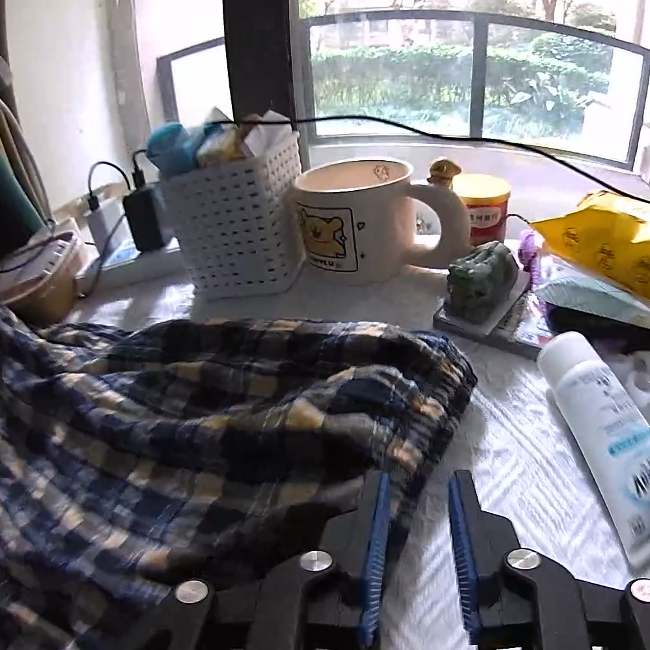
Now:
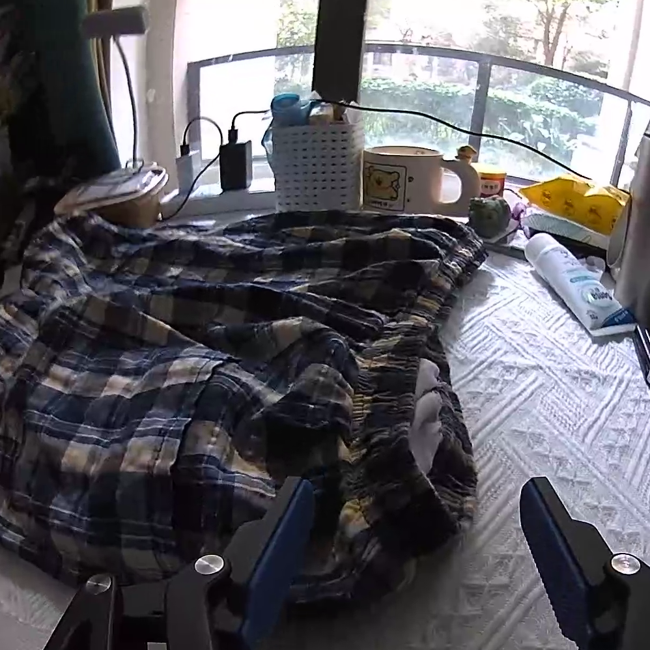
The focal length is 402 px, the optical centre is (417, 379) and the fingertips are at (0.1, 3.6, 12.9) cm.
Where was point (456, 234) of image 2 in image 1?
[417, 368]
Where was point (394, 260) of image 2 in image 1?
[299, 470]
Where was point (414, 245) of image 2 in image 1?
[330, 440]
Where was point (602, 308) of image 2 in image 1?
out of view
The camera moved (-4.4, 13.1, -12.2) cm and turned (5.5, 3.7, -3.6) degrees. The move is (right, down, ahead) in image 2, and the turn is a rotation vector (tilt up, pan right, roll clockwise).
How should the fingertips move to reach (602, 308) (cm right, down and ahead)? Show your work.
Same point in image 1: out of view, so can't triangulate
Depth by eye ≈ 27.5 cm
Right of the camera ≈ 13.9 cm
Down from the camera ≈ -5.4 cm
From the fingertips = (right, down, depth) - fingertips = (13.9, -5.4, 27.5) - (0.1, 3.6, 12.9) = (13.8, -9.0, 14.6) cm
Would the fingertips close on that exact spot? no
